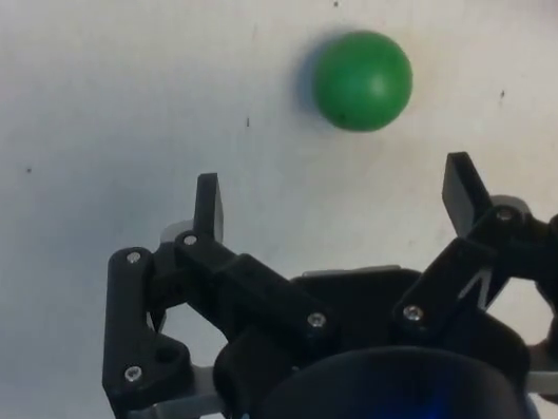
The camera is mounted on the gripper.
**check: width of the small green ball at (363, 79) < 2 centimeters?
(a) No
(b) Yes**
(a) No

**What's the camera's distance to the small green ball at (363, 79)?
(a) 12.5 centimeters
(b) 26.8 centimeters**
(b) 26.8 centimeters

